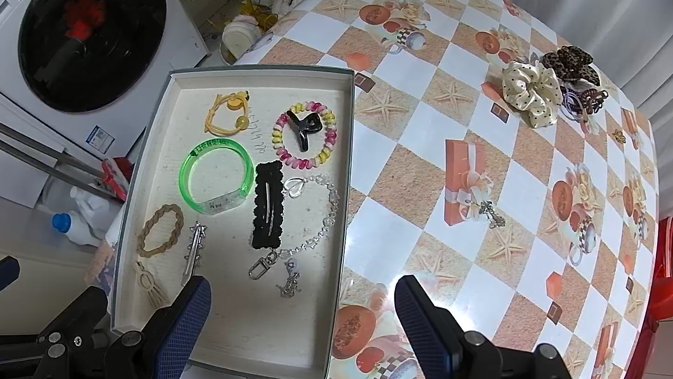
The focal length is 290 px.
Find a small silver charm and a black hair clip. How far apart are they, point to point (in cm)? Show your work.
Small silver charm: pixel (491, 214), depth ≈ 25.3 cm
Black hair clip: pixel (268, 211), depth ≈ 25.9 cm
Difference across the image ≈ 22.8 cm
Depth difference = 25.9 − 25.3 = 0.6 cm
Straight-line distance = √(difference across the image² + depth difference²) = √(22.8² + 0.6²) = 22.8 cm
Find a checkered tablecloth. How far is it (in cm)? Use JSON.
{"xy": [472, 148], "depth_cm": 27.2}
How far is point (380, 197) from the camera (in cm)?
26.8
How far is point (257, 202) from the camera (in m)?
0.268
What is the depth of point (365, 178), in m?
0.274
